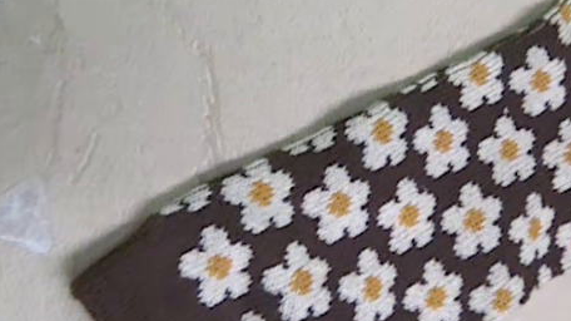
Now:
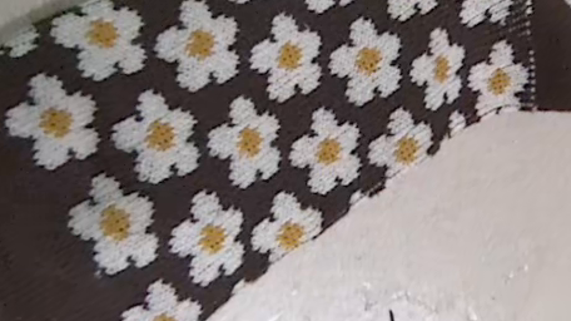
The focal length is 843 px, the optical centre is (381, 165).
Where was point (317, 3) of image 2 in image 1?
[434, 169]
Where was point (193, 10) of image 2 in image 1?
[335, 175]
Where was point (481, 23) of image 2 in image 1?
[570, 189]
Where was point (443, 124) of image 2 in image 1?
[534, 277]
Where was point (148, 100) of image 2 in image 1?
[293, 250]
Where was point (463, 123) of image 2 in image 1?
[550, 275]
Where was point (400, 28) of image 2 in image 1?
[502, 192]
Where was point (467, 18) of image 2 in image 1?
[559, 184]
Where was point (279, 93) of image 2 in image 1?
[399, 246]
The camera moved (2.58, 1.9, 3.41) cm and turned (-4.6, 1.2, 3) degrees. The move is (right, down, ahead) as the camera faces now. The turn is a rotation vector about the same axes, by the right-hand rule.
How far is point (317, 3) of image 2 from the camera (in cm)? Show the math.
Match in image 1: (434, 169)
Lens distortion: small, but non-square pixels can throw off triangulation
Depth by eye ≈ 22.6 cm
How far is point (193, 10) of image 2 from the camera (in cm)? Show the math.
Match in image 1: (335, 175)
Lens distortion: small, but non-square pixels can throw off triangulation
Depth by eye ≈ 20.9 cm
